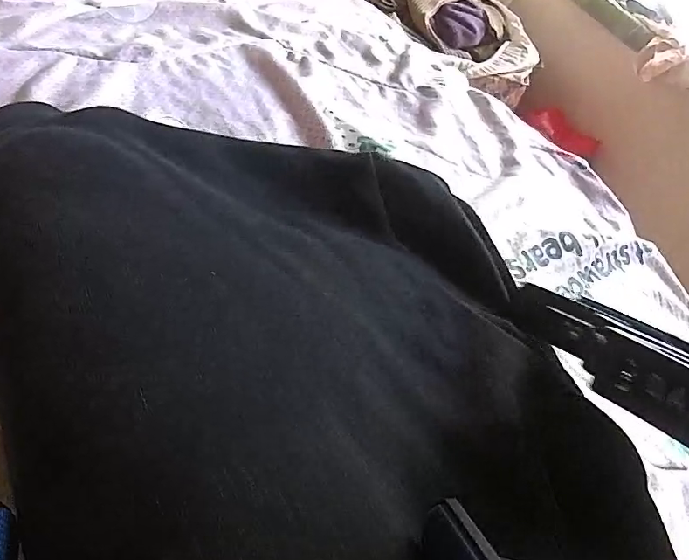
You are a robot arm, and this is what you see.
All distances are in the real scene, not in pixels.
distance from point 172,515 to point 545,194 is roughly 0.390 meters
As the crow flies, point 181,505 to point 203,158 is 0.140 meters.
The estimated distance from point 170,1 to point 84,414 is 0.435 meters.
